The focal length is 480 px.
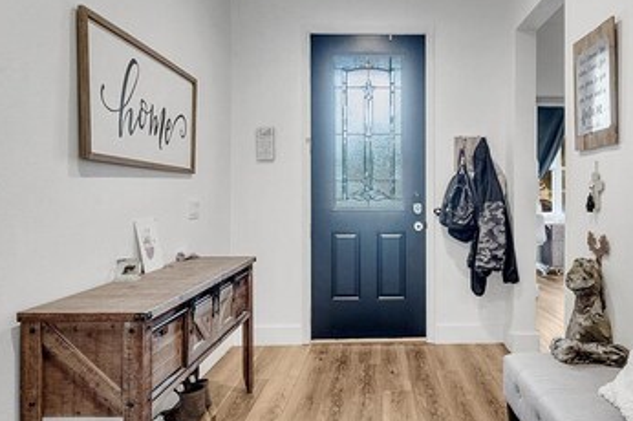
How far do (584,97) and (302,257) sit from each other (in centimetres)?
223

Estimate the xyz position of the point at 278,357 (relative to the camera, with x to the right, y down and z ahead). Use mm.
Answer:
(-226, 1008, 3424)

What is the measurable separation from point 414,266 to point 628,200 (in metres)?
1.92

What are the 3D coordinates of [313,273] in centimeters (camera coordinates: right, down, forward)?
(1, 47, 368)

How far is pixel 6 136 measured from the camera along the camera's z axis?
1.55 metres

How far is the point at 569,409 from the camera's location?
1400mm

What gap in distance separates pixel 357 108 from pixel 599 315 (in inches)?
89.5

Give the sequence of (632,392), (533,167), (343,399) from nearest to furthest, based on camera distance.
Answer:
(632,392)
(343,399)
(533,167)

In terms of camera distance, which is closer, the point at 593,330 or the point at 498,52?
the point at 593,330

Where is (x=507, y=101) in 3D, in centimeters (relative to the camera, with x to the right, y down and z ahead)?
(142, -81, 331)

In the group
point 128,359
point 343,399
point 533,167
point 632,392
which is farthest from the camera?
point 533,167

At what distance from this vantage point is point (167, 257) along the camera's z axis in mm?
2603

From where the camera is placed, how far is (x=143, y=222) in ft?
7.64

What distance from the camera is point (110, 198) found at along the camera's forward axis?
210 cm

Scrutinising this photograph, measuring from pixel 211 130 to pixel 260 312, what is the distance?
1.39 m

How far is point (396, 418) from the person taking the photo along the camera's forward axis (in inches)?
94.9

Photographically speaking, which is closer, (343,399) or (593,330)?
(593,330)

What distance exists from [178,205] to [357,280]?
4.85 feet

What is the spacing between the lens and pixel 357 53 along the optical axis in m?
3.56

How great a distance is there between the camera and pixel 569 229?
2312 mm

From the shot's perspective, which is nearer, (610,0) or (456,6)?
(610,0)

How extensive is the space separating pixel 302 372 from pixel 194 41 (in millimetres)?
2140

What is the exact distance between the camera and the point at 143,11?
7.66 ft
